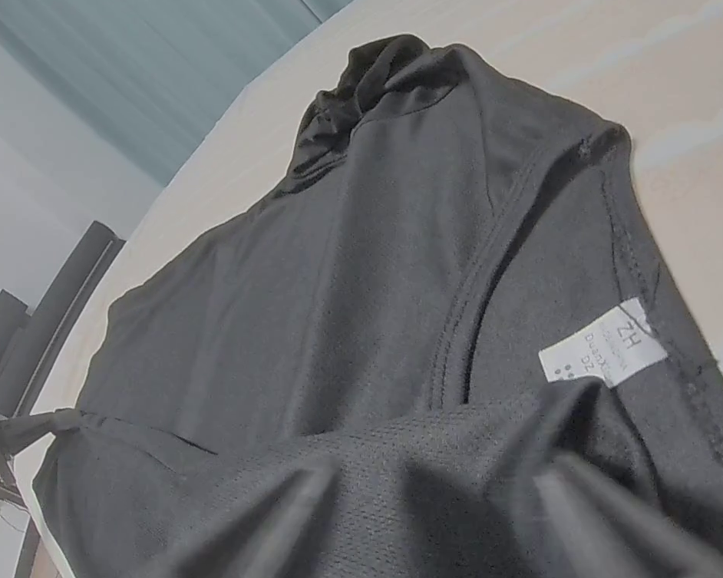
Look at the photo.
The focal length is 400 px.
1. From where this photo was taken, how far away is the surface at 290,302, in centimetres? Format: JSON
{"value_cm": 21}
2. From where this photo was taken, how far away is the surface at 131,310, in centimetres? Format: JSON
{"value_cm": 46}
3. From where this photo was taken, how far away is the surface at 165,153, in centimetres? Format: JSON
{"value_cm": 230}
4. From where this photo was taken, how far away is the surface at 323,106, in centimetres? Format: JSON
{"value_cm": 26}
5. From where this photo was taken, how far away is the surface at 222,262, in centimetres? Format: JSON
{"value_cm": 32}
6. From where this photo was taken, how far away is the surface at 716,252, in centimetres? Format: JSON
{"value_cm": 8}
